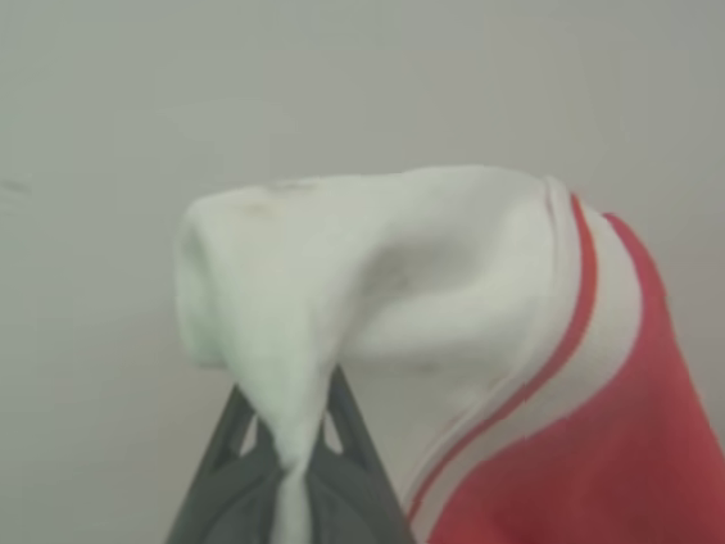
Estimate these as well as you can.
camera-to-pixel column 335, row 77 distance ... 25.9 centimetres.
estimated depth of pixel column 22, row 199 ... 26.3 centimetres.
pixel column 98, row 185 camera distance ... 26.4 centimetres.
